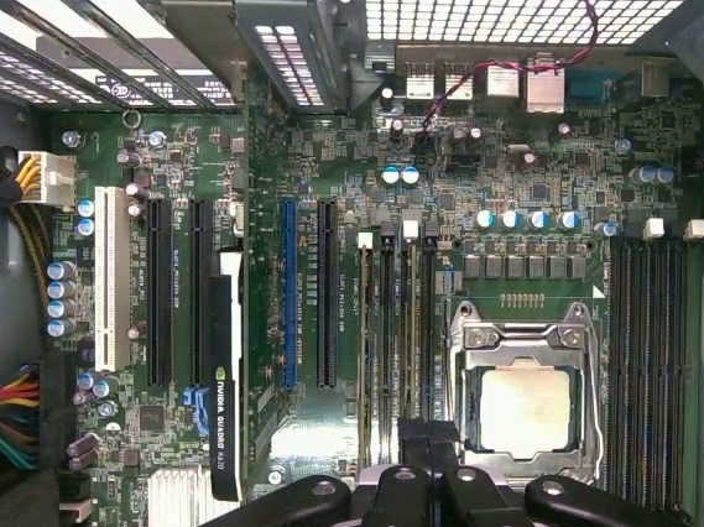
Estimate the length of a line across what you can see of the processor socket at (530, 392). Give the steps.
Physical size ≈ 7.3 cm
Endpoints: (449, 392), (595, 392)
Apparent size = 595 - 449 = 146 px
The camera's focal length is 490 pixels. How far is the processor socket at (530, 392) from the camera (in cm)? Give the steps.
Distance from the camera = focal length × physical size / apparent size = 490 × 7.3 / 146 = 24.5 cm
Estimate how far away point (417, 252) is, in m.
0.238
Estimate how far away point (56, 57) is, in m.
0.172
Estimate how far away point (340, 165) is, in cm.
24.1
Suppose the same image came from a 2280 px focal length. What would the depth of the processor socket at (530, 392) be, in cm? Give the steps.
Distance from the camera = focal length × physical size / apparent size = 2280 × 7.3 / 146 = 114.0 cm
